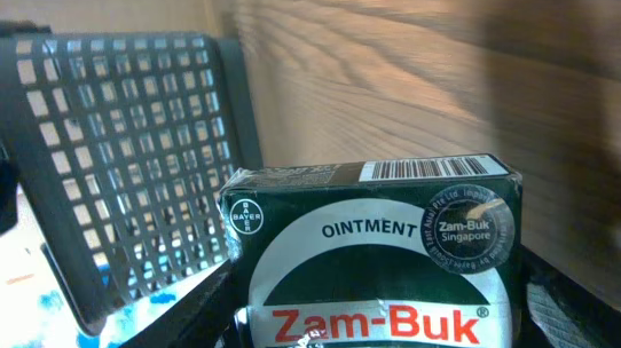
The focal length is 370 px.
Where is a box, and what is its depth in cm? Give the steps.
Position in the image: (375, 242)
Opposite edges: (230, 251), (518, 251)
Size in the image = 518 - 230 = 288 px
Actual size ≈ 5.8 cm
Depth = focal length · actual size / size in the image = 370 · 5.8 / 288 = 7.5 cm
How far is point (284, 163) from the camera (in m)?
0.40
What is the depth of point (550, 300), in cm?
6.5
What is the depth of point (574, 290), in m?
0.07
